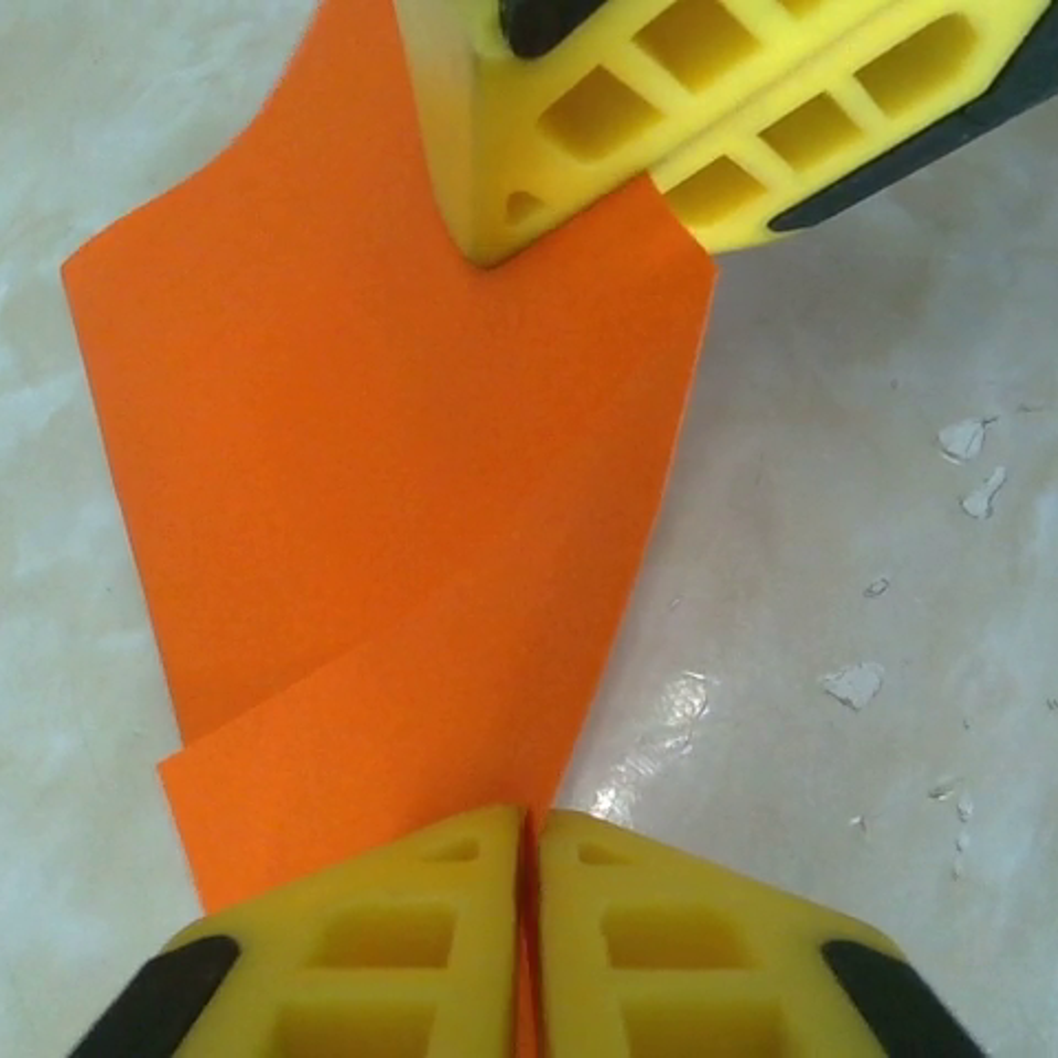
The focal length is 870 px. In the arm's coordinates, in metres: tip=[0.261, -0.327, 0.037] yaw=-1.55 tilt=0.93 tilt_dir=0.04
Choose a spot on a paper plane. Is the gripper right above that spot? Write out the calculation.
Paper plane: pixel (384, 441)
Where the gripper would land: (532, 877)
Offset right in the picture: about -0.021 m
Offset up in the picture: about 0.053 m
Picture right, in the arm's axes = (cos(yaw), sin(yaw)) = (cos(-1.55), sin(-1.55)) = (0.021, -1.000)
Picture up, in the arm's axes = (-sin(yaw), cos(yaw)) = (1.000, 0.021)
Move = offset right * picture right + offset up * picture up = -0.021 * (0.021, -1.000) + 0.053 * (1.000, 0.021) = (0.053, 0.022) m
Goal = tip + move = (0.261, -0.327) + (0.053, 0.022) = (0.314, -0.305) m
Length of the move = sqrt(0.053^2 + 0.022^2) = 0.057 m
Lined up (within 0.02 m)? 0.057 >= 0.02, so no
